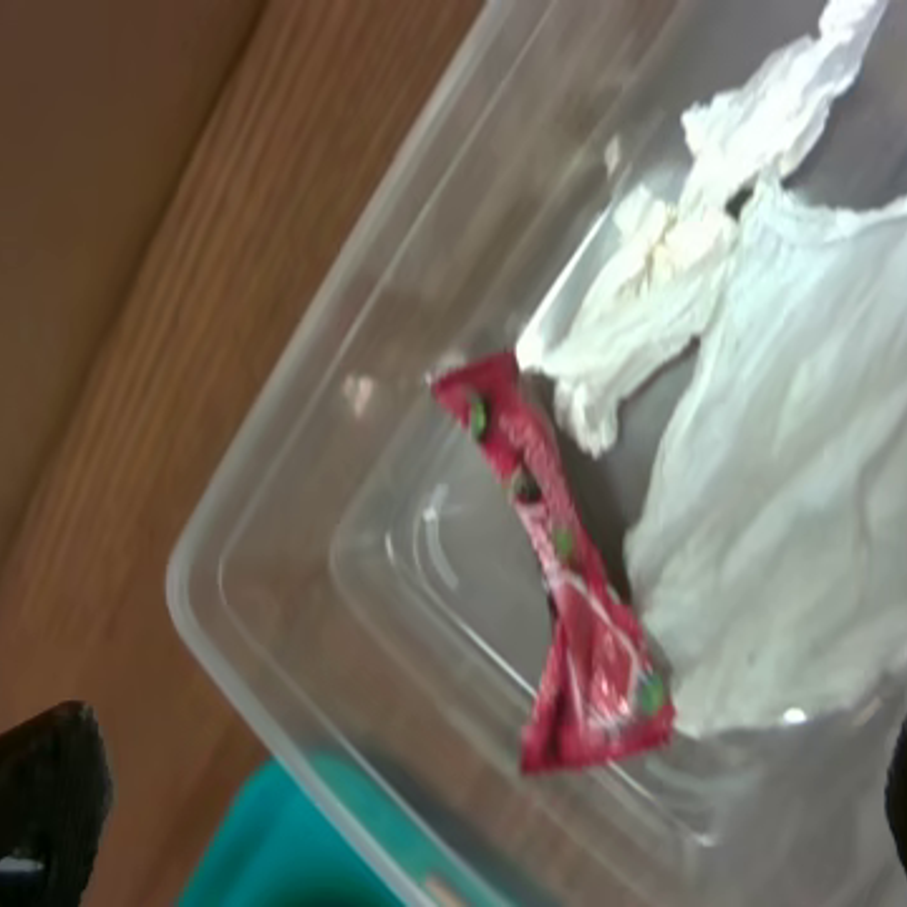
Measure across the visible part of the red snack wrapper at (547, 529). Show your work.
Actual size ~ 13.5 cm
Endpoints: (506, 353), (604, 765)
Size in pixels = sqrt((604 - 506)**2 + (765 - 353)**2) = 423 px
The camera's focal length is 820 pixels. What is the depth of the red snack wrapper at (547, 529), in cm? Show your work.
Depth = focal length * actual size / size in pixels = 820 * 13.5 / 423 = 26.2 cm
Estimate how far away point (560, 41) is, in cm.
24.0
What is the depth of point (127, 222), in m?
0.371
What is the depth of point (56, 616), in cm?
41.2
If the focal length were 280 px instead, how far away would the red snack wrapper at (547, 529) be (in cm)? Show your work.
Depth = focal length * actual size / size in pixels = 280 * 13.5 / 423 = 8.9 cm
